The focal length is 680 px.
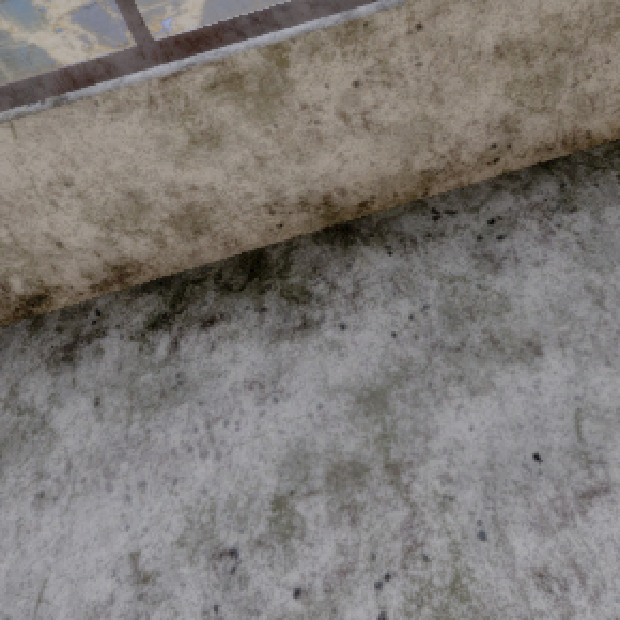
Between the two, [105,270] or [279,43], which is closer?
[279,43]

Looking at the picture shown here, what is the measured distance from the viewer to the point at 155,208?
95.8 inches

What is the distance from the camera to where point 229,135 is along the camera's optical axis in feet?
7.35

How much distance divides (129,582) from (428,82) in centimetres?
171

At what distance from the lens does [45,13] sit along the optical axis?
13.7 m

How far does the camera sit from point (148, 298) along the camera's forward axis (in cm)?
264

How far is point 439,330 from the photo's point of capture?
86.3 inches

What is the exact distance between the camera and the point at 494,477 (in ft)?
6.12

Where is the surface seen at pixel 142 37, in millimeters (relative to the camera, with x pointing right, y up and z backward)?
(-488, 809, -1974)

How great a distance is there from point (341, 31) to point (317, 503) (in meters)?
1.37

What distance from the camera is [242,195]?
8.01ft

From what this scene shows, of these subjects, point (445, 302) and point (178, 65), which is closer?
point (178, 65)

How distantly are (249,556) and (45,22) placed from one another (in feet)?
47.6

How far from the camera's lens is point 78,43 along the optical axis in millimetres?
14639

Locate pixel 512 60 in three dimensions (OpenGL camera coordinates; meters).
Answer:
(0.68, 0.84, -2.15)

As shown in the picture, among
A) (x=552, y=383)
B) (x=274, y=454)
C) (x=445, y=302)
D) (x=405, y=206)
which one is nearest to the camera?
(x=552, y=383)

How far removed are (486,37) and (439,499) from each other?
1405 mm

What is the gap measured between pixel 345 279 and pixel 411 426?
2.05 ft

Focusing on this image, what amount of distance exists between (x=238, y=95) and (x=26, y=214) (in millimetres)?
836

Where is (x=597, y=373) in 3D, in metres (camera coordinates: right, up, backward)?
(0.84, -0.17, -1.95)

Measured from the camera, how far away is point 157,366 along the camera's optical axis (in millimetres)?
2430

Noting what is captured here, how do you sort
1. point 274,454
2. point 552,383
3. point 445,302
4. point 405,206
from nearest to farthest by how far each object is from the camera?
point 552,383, point 274,454, point 445,302, point 405,206

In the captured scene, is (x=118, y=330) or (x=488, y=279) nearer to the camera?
(x=488, y=279)
